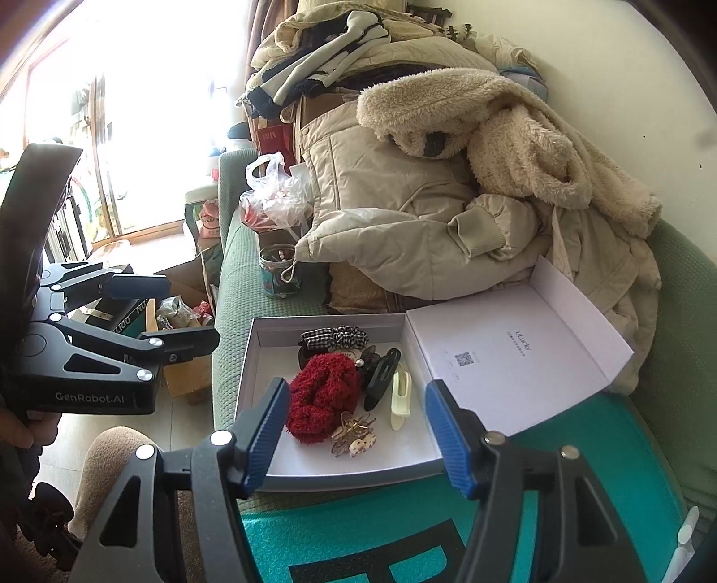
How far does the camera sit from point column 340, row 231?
36.9 centimeters
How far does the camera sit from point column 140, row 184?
152.1 centimeters
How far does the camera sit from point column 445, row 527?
21.1 centimeters
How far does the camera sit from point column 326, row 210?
45.0 centimeters
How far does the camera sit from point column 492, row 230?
35.4 centimeters
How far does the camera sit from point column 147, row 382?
8.4 centimeters
